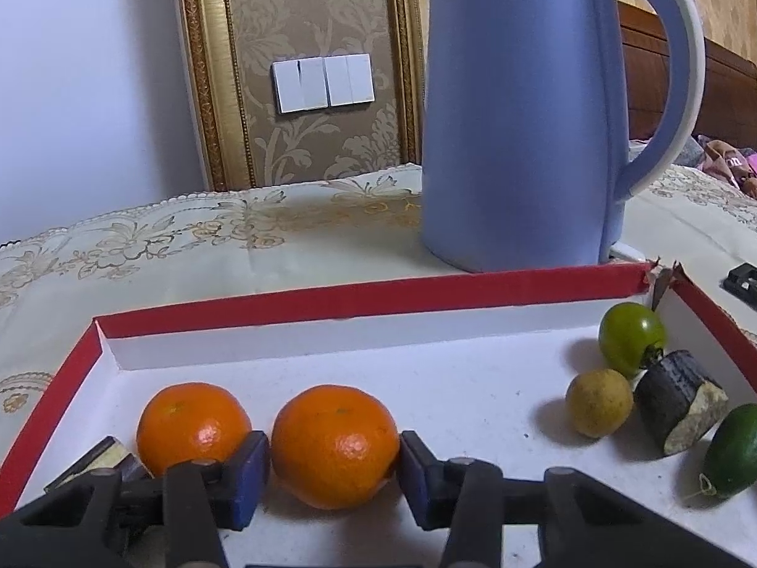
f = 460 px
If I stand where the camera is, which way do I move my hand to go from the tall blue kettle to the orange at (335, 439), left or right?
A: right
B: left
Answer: B
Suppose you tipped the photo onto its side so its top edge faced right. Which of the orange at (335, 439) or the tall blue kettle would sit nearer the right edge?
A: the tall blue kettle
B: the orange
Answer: A
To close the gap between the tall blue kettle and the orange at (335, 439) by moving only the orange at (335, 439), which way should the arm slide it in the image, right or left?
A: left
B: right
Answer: B
